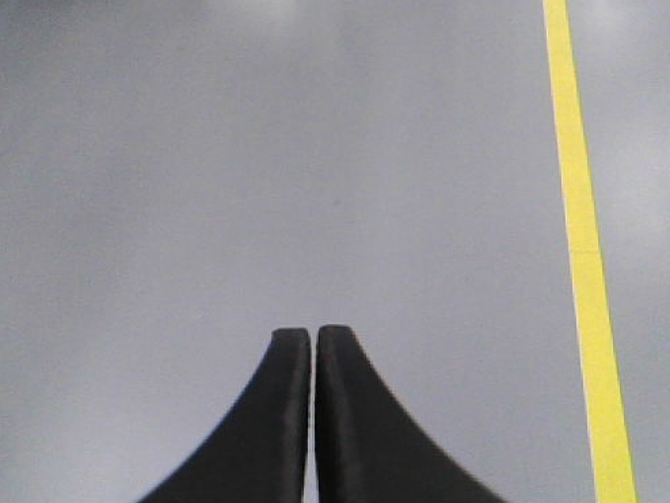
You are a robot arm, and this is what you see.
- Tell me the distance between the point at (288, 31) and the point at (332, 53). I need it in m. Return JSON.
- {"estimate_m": 0.17}
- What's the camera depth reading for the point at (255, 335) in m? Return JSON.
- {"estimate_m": 1.25}
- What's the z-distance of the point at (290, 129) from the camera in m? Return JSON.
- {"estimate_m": 1.58}
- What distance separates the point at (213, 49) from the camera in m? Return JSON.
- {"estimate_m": 1.81}
